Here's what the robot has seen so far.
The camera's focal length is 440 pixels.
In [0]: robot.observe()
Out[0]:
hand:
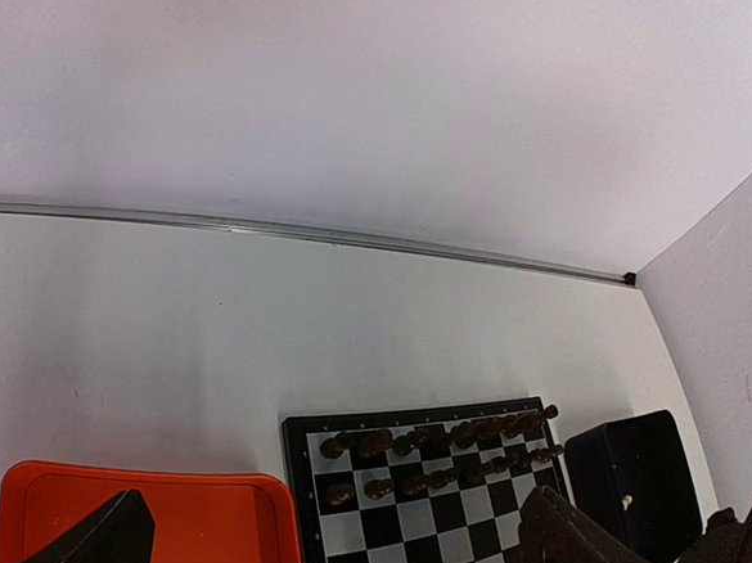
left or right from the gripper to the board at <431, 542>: right
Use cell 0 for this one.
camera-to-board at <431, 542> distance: 305mm
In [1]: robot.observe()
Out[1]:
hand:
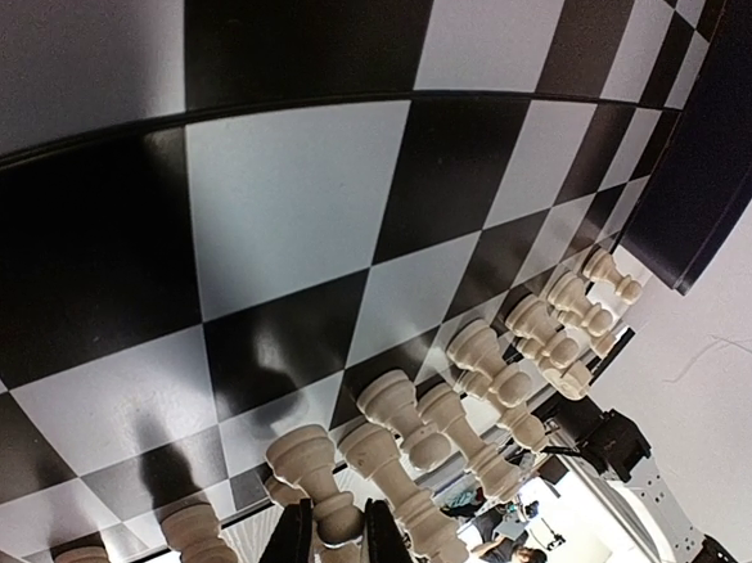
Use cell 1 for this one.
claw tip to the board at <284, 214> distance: 73mm
